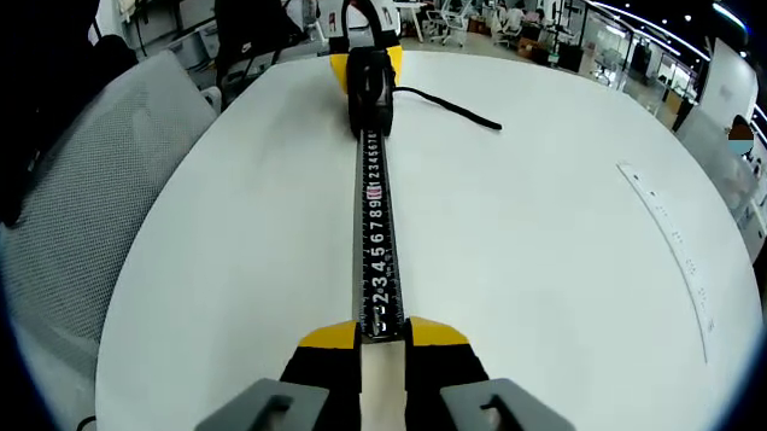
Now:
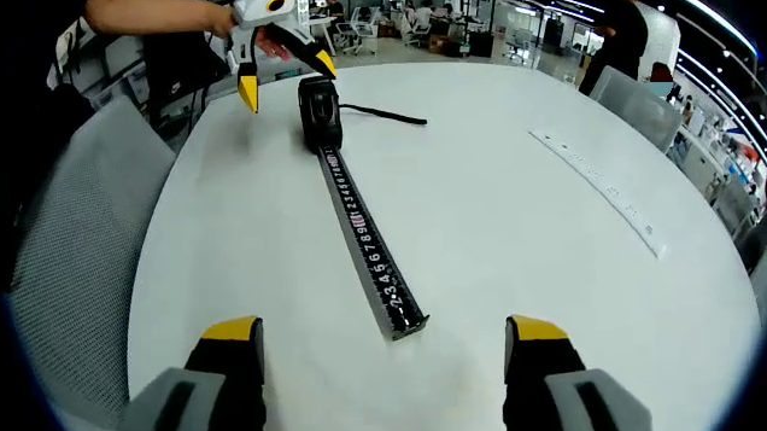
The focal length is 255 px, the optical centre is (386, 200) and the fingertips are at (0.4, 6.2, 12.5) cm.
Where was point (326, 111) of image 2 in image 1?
[372, 86]
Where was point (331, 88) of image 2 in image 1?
[383, 61]
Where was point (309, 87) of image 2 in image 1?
[360, 56]
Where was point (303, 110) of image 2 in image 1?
[349, 81]
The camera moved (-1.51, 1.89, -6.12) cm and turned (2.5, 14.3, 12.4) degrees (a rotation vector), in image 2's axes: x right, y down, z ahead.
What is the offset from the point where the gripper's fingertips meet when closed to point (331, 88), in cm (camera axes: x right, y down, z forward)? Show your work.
Match in image 1: (383, 61)
Lens distortion: too large to triangulate
Depth by eye ≈ 27.9 cm
Right of the camera ≈ -6.7 cm
Down from the camera ≈ -13.4 cm
From the fingertips = (right, down, depth) − fingertips = (-6.7, -13.4, 27.9) − (0.4, 6.2, 12.5) = (-7.1, -19.6, 15.4) cm
Between the fingers? no
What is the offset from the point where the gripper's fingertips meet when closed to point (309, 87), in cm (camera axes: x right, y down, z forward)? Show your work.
Match in image 1: (360, 56)
Lens distortion: too large to triangulate
Depth by eye ≈ 27.3 cm
Right of the camera ≈ -9.2 cm
Down from the camera ≈ -13.5 cm
From the fingertips = (right, down, depth) − fingertips = (-9.2, -13.5, 27.3) − (0.4, 6.2, 12.5) = (-9.6, -19.7, 14.8) cm
Between the fingers? no
